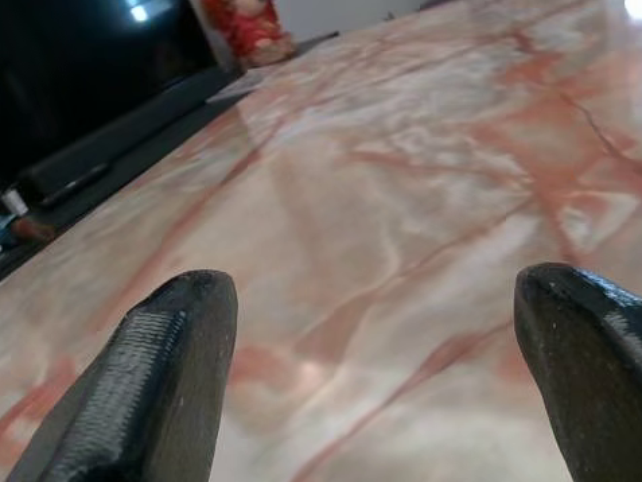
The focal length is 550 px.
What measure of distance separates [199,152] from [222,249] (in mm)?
255

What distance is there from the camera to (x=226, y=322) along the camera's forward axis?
9.9cm

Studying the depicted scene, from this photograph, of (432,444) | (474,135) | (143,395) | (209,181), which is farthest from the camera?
(209,181)

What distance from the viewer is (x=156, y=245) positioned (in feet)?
1.241

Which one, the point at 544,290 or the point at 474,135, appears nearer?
the point at 544,290

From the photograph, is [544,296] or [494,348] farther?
[494,348]

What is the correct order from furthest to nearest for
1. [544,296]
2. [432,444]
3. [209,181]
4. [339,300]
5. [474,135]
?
1. [209,181]
2. [474,135]
3. [339,300]
4. [432,444]
5. [544,296]

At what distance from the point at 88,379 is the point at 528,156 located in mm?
272

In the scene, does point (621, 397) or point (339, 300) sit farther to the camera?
point (339, 300)

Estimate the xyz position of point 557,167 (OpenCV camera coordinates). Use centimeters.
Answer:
(11.8, -3.6, 26.9)

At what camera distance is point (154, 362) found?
6.6 centimetres

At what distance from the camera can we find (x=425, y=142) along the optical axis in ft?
1.178

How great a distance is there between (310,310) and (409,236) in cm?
6.2

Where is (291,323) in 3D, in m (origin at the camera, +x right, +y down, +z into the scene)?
(-0.013, 0.035, 0.235)

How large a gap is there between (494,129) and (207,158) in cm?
28.8

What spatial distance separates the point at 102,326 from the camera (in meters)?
0.300

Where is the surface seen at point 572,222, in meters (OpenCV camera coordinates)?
(0.105, -0.008, 0.226)

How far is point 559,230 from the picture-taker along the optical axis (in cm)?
22.4

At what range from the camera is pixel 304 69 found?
74.6 centimetres

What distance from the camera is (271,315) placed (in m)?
0.246

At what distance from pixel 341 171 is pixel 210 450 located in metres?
0.296

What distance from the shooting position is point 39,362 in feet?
0.955

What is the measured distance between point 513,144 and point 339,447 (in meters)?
0.212
